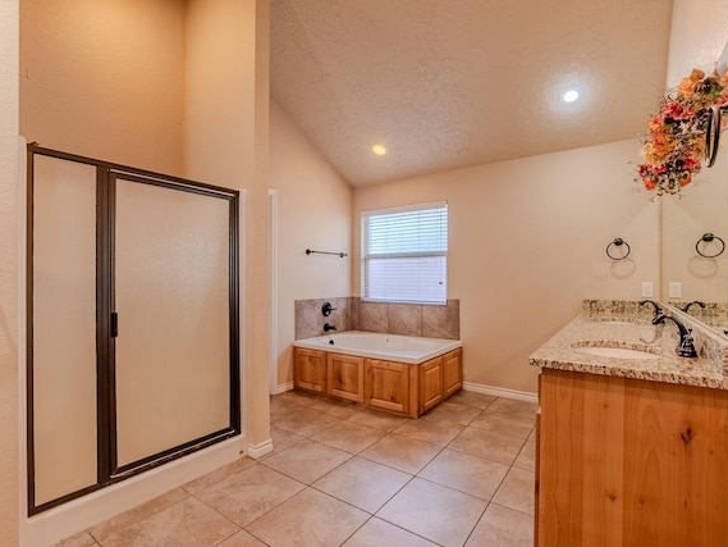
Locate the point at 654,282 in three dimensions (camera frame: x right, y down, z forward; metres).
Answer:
(2.40, 0.07, 3.00)

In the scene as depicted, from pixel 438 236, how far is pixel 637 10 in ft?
7.87

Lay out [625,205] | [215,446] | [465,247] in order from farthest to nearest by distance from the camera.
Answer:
[465,247] → [625,205] → [215,446]

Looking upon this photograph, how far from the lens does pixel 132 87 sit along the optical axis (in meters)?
2.82

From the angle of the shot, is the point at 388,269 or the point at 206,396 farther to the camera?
the point at 388,269

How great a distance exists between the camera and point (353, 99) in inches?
137

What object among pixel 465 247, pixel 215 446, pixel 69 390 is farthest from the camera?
pixel 465 247

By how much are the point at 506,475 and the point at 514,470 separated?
0.09 metres

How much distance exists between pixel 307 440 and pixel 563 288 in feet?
8.60

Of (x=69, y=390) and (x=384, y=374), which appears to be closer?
(x=69, y=390)

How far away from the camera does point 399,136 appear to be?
12.3 ft

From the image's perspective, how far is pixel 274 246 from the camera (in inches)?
149

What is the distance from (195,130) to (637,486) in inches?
136

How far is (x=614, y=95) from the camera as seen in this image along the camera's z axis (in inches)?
111

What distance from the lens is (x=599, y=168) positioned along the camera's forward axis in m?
3.26

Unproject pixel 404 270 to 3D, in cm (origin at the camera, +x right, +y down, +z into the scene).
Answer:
(50, -3, 441)

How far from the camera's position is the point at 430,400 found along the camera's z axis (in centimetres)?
333

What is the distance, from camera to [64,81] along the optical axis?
8.20 ft

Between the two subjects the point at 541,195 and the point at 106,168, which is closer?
the point at 106,168

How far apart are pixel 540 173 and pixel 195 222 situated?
10.2 ft

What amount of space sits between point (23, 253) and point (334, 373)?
2.67 metres

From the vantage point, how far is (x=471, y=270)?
3.90 m

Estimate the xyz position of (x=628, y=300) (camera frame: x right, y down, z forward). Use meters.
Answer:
(2.26, 0.23, 3.10)
